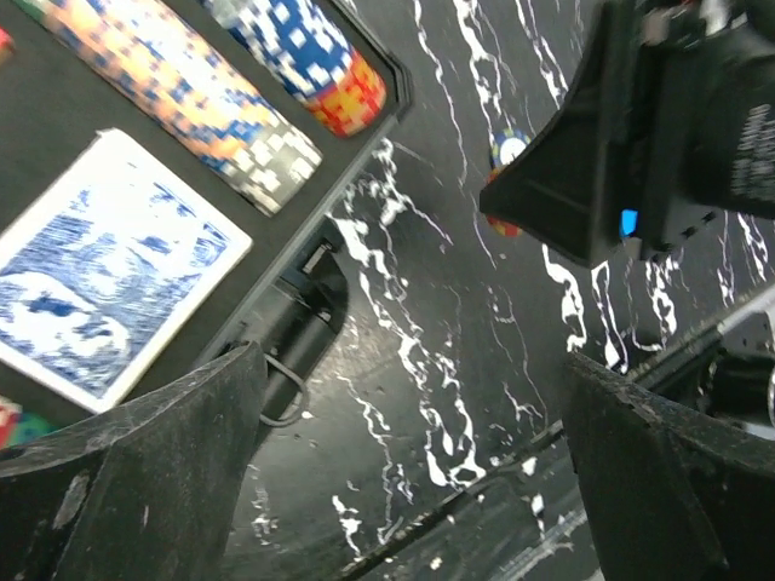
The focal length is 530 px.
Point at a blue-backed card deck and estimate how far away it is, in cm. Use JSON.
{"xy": [84, 287], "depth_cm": 19.2}
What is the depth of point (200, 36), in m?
0.210
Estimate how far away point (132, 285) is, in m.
0.200
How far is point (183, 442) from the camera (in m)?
0.098
